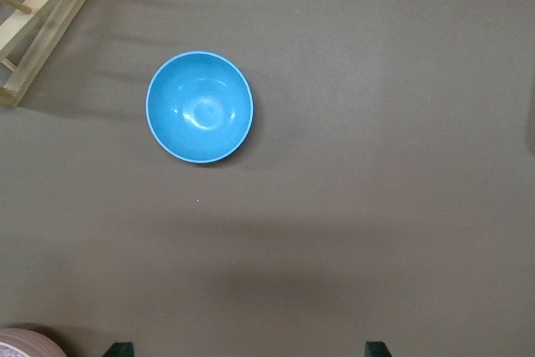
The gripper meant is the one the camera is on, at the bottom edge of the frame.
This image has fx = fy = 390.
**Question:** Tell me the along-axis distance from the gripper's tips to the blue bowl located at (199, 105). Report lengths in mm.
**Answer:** 371

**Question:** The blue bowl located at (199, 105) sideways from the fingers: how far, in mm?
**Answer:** 92 to the left

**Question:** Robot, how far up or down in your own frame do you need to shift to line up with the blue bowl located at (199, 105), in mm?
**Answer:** 161 up

